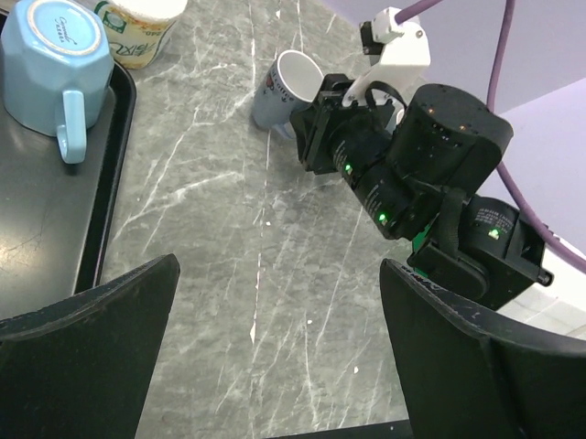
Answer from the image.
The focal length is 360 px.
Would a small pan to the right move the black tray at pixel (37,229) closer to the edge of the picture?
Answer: Yes.
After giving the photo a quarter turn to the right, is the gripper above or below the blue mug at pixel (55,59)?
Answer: Below.
